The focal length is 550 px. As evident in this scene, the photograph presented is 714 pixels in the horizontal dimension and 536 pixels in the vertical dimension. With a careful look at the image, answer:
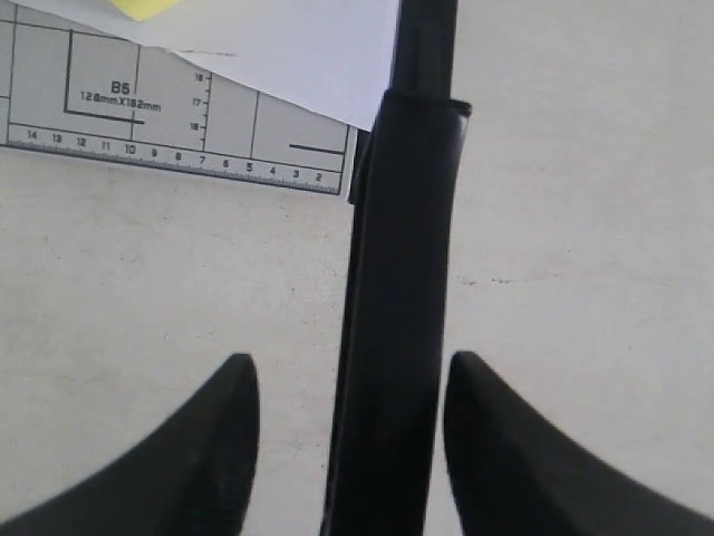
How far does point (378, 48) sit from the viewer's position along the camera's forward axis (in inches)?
9.24

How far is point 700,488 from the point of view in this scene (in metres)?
0.31

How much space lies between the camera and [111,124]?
237mm

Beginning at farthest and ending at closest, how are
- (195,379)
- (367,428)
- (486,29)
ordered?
(195,379) → (486,29) → (367,428)

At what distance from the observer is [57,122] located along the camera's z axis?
9.33 inches

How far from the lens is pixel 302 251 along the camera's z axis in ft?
0.94

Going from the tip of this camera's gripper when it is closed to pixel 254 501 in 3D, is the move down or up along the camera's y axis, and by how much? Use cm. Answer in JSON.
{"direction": "down", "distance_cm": 10.9}

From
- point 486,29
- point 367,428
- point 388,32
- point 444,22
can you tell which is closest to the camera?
point 367,428

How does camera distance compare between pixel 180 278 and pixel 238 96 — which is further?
pixel 180 278

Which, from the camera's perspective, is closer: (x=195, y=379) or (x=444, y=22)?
(x=444, y=22)

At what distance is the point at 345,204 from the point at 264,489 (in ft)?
0.53

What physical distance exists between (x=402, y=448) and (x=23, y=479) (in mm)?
285

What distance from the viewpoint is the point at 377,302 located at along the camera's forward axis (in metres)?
0.11

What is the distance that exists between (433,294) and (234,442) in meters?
0.05

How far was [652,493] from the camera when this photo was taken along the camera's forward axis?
0.07 m

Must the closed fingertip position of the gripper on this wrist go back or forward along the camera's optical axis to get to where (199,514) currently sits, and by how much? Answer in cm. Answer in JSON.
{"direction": "back", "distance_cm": 3.8}

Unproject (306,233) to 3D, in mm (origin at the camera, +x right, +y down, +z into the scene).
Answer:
(-26, -6, 285)

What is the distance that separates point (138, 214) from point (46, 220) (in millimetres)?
46

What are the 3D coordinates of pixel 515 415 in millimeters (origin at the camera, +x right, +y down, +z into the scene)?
(26, 28, 89)

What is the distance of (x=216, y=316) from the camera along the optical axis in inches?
11.41

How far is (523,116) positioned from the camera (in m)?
0.28

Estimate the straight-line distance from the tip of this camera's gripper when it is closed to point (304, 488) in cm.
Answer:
21.2

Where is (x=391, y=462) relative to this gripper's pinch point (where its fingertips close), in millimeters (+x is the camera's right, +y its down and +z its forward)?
(7, 9, -15)

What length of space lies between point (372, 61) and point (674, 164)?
0.17 metres

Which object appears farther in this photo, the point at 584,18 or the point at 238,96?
the point at 584,18

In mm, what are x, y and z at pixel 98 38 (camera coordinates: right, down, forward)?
(-107, -86, 232)

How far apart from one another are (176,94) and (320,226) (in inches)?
3.67
